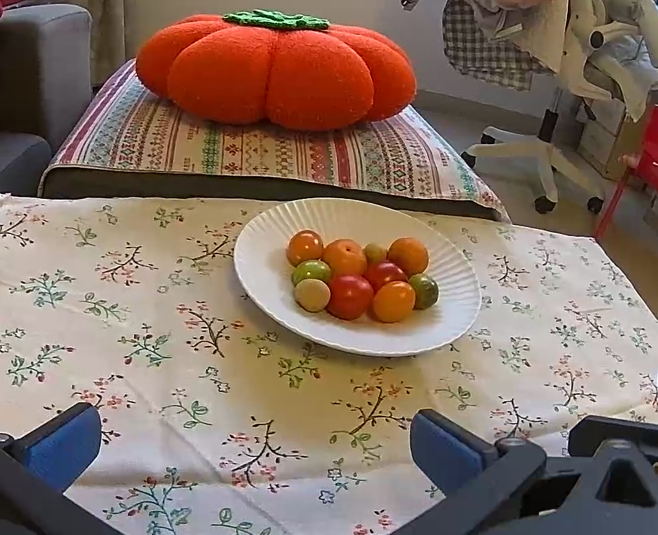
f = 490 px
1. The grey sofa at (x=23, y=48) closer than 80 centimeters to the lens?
yep
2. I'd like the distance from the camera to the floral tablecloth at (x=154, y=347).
33.9 centimeters
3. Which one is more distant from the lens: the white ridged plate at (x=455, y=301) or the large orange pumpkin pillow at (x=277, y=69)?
the large orange pumpkin pillow
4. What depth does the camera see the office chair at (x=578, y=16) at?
108.3 centimeters
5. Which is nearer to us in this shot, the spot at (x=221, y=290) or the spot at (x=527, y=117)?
the spot at (x=221, y=290)
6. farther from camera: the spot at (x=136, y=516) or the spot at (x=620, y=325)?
the spot at (x=620, y=325)
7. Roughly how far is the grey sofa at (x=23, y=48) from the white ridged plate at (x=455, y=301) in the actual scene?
59.7 centimeters
